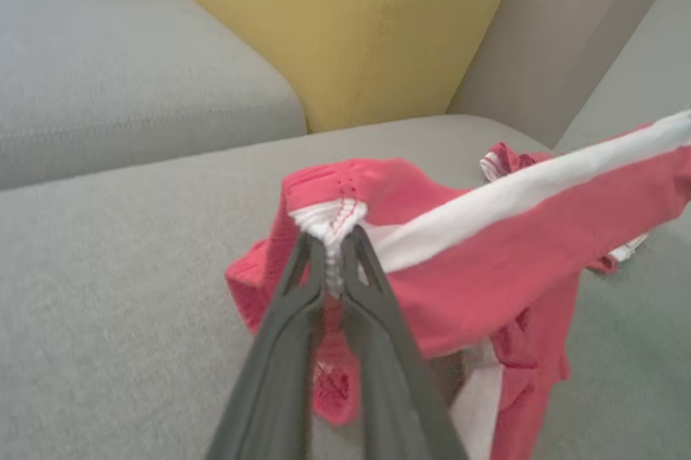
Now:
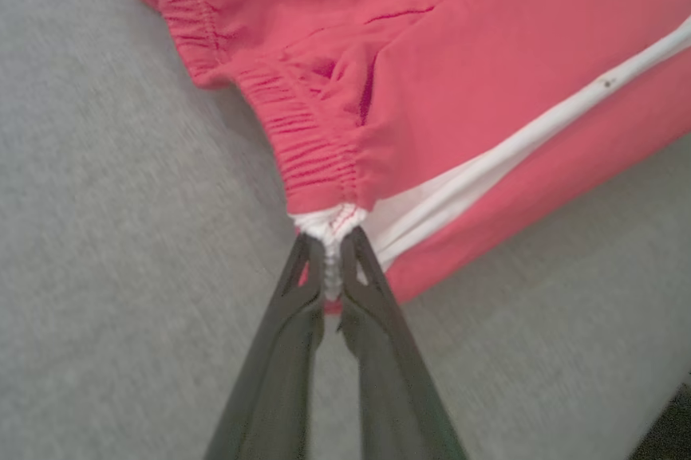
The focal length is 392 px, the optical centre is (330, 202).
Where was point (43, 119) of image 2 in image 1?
out of view
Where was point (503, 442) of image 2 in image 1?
out of view
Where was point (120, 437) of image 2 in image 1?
out of view
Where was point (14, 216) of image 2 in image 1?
out of view
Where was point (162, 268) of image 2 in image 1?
out of view
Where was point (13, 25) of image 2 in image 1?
out of view
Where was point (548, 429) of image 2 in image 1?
out of view
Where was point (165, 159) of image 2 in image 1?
out of view
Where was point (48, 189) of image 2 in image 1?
out of view
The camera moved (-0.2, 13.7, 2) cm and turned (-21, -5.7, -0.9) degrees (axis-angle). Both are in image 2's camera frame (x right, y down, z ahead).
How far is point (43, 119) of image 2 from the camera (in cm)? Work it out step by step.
Match in image 1: out of view, so can't triangulate
Depth by eye: about 14.3 cm
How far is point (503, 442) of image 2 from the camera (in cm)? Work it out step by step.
Match in image 1: out of view, so can't triangulate
Depth by eye: about 13.7 cm
